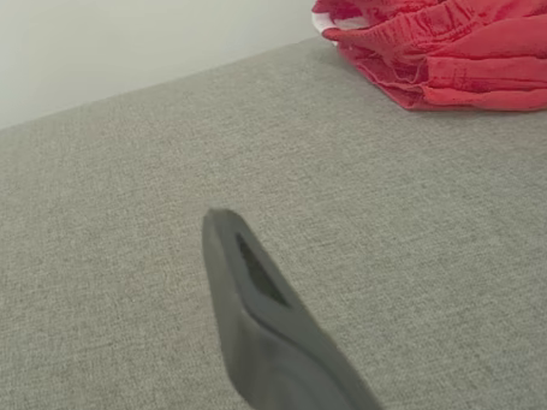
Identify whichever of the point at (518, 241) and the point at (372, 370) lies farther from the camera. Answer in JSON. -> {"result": "point at (518, 241)"}
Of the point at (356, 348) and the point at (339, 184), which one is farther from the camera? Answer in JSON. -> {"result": "point at (339, 184)"}
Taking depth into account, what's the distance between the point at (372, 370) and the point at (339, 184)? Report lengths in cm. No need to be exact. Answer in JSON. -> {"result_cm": 10}
